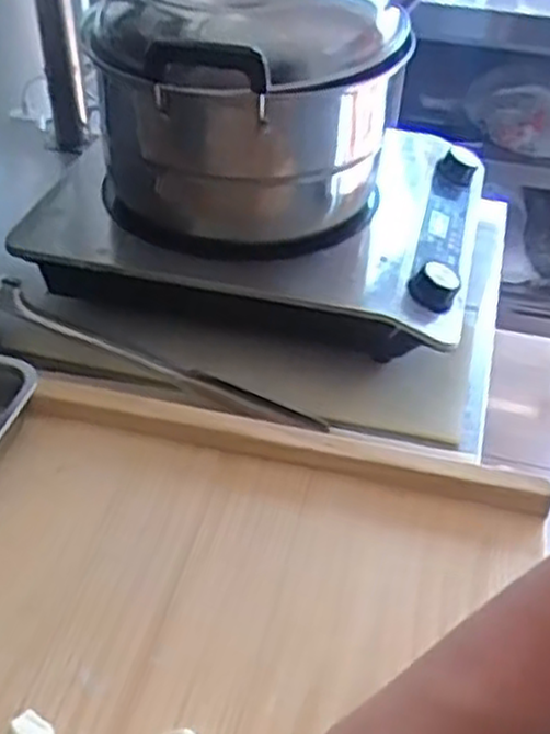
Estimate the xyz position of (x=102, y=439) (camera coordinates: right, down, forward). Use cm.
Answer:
(-12.4, 5.2, 62.0)

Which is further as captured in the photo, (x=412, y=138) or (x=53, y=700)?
(x=412, y=138)

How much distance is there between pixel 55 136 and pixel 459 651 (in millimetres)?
928

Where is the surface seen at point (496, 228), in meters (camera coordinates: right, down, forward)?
(0.239, -0.149, 0.945)

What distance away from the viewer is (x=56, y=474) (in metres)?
0.60

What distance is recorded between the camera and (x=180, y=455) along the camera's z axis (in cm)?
61.0

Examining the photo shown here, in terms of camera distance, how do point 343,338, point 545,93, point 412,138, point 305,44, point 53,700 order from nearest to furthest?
point 53,700
point 305,44
point 343,338
point 412,138
point 545,93

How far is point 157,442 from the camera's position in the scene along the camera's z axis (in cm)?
61.8

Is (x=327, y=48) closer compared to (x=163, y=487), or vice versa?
(x=163, y=487)

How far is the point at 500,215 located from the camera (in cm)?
96.5

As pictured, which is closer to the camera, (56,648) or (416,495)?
(56,648)

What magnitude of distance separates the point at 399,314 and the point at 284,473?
17.1 centimetres

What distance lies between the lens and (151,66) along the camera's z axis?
2.070 feet

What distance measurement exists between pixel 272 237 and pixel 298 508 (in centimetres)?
25.9

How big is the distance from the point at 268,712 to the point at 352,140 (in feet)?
1.50

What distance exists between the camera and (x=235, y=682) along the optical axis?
0.48 meters

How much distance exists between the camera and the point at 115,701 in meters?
0.47

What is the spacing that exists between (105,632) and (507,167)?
1.57 metres

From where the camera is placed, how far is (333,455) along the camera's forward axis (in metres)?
0.60

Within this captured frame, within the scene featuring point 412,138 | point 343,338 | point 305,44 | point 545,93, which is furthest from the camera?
point 545,93

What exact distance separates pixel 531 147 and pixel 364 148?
119.5cm

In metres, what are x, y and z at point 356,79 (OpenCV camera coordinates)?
(0.063, -0.222, 0.679)

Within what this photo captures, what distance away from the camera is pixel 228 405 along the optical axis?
681mm
